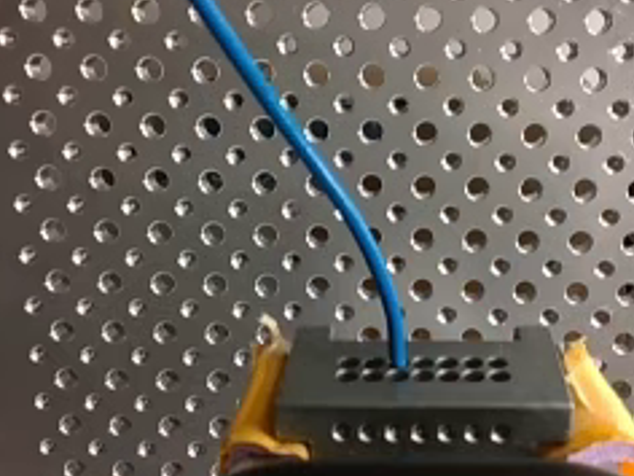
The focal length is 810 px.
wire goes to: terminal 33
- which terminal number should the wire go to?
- it should go to terminal 33.
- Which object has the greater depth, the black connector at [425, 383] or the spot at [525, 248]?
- The spot at [525, 248].
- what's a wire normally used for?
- carrying electricity or signals
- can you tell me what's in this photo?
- a blue wire runs down to a dark grey block with rows of holes, in front of a metal sheet full of round holes, with yellowish material on either side of the block.
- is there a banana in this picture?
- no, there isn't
